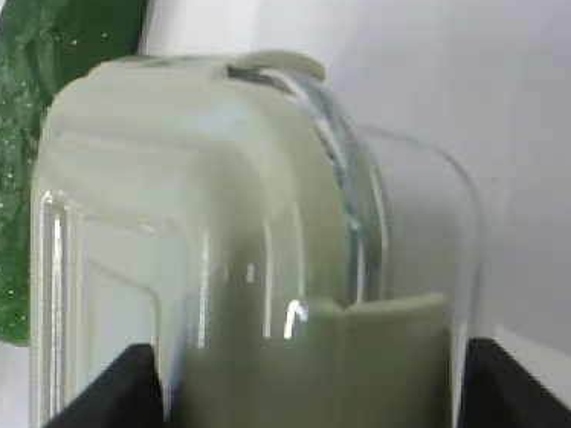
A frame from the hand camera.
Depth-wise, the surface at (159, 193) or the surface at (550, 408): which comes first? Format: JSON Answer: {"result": "surface at (550, 408)"}
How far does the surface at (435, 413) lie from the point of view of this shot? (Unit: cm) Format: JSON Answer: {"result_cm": 11.3}
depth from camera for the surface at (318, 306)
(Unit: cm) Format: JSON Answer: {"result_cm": 10.2}
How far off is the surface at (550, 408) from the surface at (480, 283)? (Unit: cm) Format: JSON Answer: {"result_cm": 5.7}
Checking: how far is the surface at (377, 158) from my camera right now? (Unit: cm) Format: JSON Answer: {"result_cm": 16.9}
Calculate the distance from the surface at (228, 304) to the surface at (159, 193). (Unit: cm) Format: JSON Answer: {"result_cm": 2.3}
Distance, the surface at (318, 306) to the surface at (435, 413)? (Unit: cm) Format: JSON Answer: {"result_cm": 2.8}
